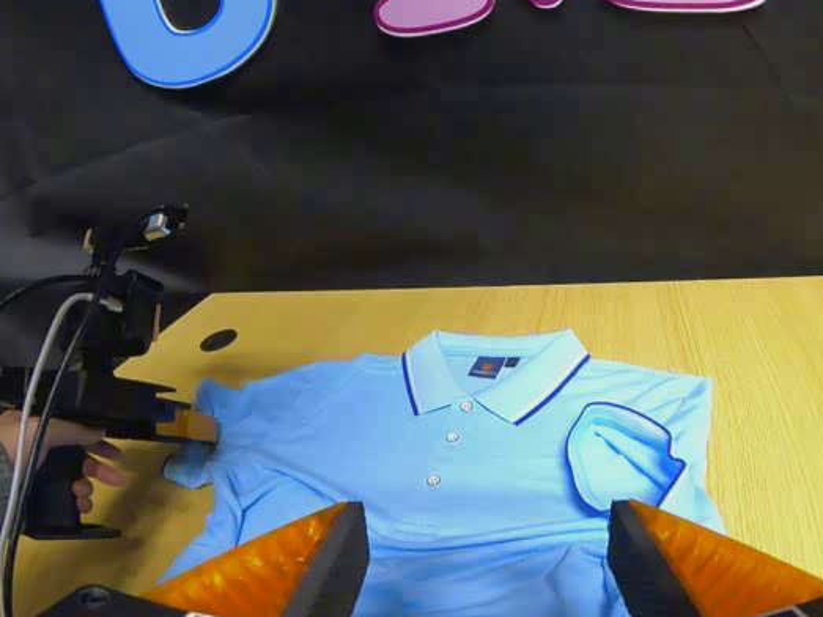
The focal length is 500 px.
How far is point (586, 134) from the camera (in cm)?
43.3
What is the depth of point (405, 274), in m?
0.603
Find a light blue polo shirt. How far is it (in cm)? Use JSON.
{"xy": [419, 421], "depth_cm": 40.0}
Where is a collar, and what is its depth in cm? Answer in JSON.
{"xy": [551, 353], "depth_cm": 45.0}
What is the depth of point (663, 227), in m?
0.492
